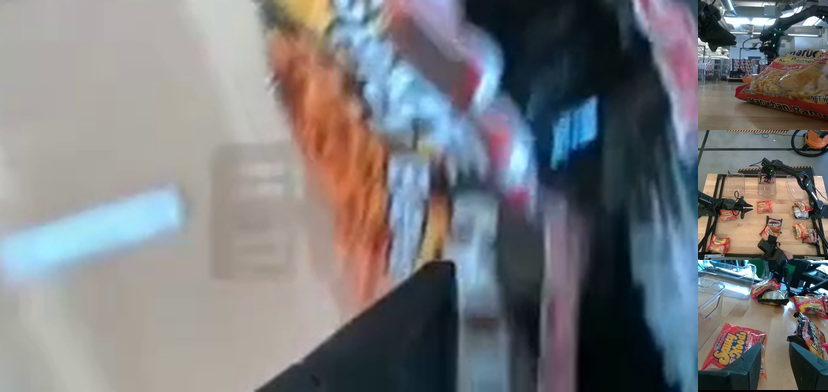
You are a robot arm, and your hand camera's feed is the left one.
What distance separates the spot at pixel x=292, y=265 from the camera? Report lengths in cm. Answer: 19.6 centimeters
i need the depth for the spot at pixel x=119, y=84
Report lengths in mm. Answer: 194 millimeters
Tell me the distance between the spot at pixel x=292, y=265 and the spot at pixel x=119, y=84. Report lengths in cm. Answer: 5.6 centimeters
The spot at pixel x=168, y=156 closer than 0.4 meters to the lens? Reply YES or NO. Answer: YES
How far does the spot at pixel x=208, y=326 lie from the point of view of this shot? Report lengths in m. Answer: 0.199 meters
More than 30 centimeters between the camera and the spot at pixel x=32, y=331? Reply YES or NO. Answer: NO
